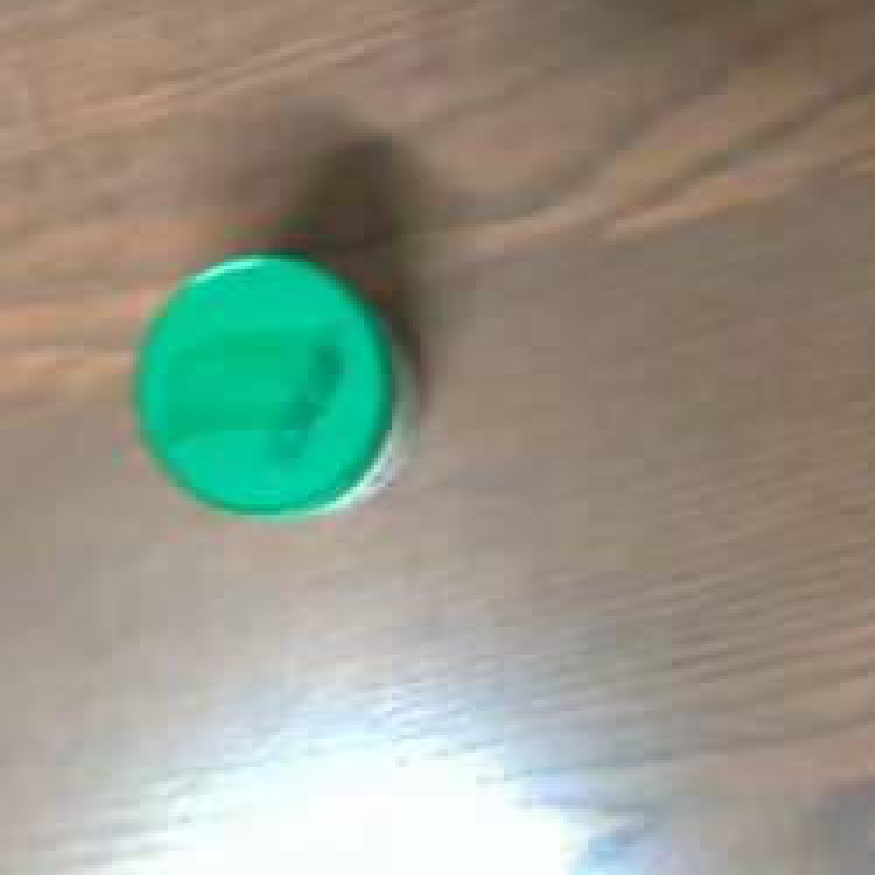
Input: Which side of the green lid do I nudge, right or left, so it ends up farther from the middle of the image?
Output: right
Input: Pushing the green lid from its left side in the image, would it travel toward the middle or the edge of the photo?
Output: the middle
